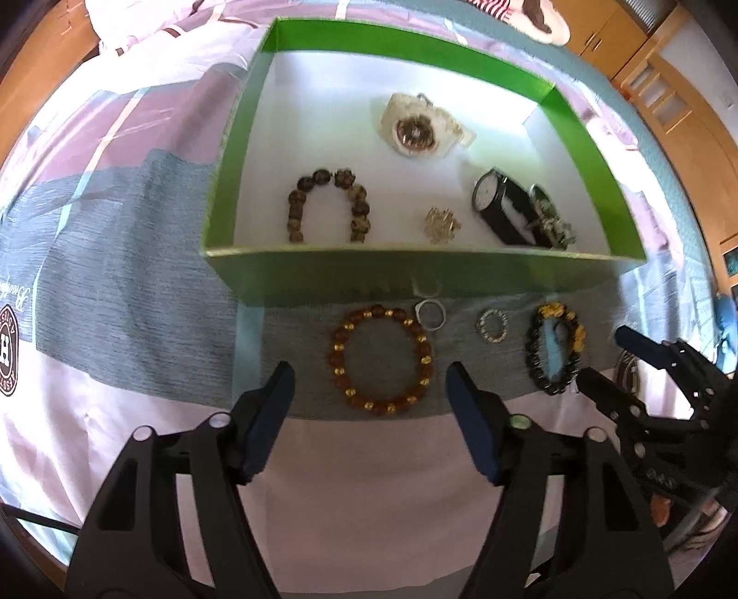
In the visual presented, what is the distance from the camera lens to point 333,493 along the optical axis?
4.83 inches

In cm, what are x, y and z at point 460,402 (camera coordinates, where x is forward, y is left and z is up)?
(9.8, -3.5, -4.1)

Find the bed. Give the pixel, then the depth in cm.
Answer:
[139,286], 12.4 cm

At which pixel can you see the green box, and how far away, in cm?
(415, 272), 11.2 cm

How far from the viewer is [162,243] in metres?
0.137

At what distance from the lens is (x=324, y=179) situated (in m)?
0.166

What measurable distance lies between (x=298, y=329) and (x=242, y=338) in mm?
31

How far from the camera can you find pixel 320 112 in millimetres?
190

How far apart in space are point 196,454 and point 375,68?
273 mm

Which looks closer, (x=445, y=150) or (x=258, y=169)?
(x=258, y=169)

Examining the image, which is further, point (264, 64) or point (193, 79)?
point (193, 79)

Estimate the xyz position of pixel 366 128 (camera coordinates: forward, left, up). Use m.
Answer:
(0.194, 0.002, 0.128)

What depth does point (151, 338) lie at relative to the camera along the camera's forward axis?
0.400 ft

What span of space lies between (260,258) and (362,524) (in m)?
0.147

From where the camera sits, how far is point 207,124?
0.541 ft

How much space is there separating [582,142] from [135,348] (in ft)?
1.219

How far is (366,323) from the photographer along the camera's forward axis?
153mm

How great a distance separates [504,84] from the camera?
19.5cm
